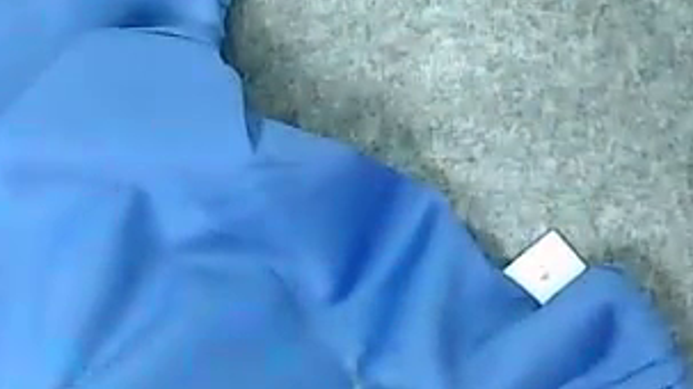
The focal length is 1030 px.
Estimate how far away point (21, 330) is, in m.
0.231
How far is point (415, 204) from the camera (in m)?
0.246
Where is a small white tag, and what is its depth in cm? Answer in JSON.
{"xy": [545, 266], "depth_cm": 25.4}
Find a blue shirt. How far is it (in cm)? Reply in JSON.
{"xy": [53, 275], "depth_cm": 23.3}
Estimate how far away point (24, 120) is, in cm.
23.3
